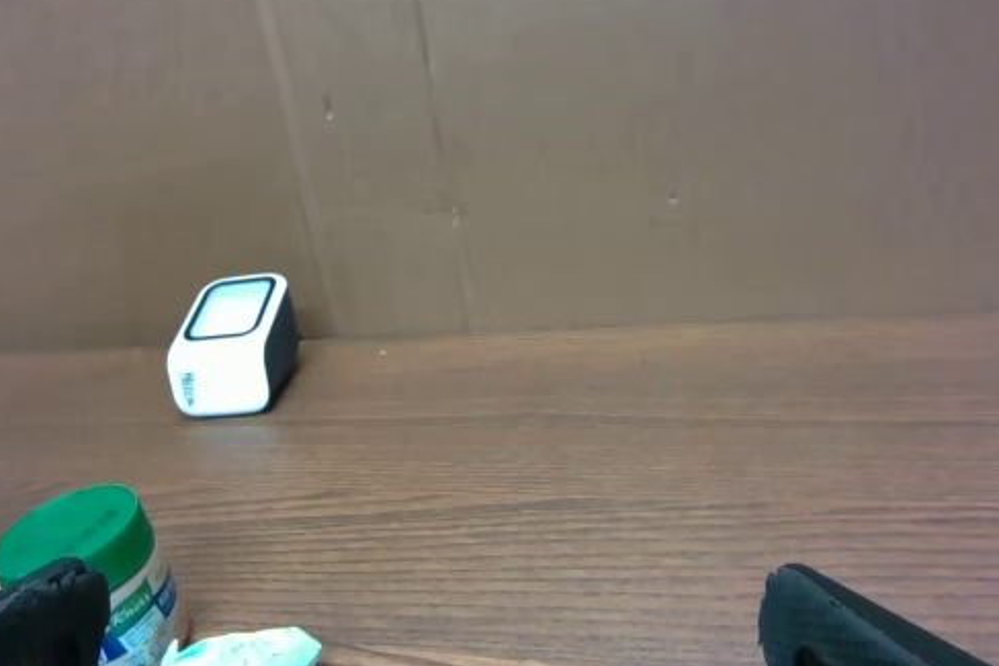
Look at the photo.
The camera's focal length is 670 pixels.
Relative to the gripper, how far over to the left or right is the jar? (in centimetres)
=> 16.9 centimetres to the left
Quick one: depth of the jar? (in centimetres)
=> approximately 31.1 centimetres
